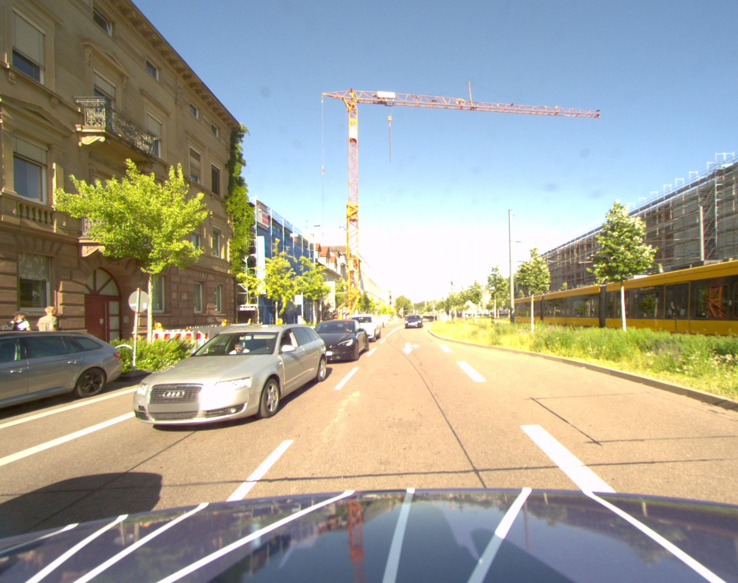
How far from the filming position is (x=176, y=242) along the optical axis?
11.5 m

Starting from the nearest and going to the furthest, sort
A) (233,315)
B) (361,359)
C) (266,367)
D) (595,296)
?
(266,367)
(361,359)
(595,296)
(233,315)

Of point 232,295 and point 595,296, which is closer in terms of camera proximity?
point 595,296

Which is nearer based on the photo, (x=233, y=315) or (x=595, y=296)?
(x=595, y=296)

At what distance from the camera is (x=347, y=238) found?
126 feet

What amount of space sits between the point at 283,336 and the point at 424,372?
4313 millimetres

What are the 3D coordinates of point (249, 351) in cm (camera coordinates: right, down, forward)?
(-243, 128, 746)

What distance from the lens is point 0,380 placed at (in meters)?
6.59

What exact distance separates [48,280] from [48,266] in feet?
1.55

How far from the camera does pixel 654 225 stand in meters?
56.8

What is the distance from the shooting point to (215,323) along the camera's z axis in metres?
22.6

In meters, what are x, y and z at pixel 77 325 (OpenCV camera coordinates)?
(-10.41, 1.32, 13.82)

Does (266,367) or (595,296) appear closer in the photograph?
(266,367)

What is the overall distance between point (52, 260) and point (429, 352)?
1370 centimetres

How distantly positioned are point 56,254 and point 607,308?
25.4 metres

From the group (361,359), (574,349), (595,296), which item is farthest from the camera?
(595,296)

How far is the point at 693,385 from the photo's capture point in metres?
5.89

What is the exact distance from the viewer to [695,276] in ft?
40.2

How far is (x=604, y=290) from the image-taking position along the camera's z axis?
63.5 feet

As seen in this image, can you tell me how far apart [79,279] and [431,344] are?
569 inches

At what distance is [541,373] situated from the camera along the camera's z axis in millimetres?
8157

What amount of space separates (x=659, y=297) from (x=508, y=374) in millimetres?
12076

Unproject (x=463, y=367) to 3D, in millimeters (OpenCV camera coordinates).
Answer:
(2878, 2287, 9975)
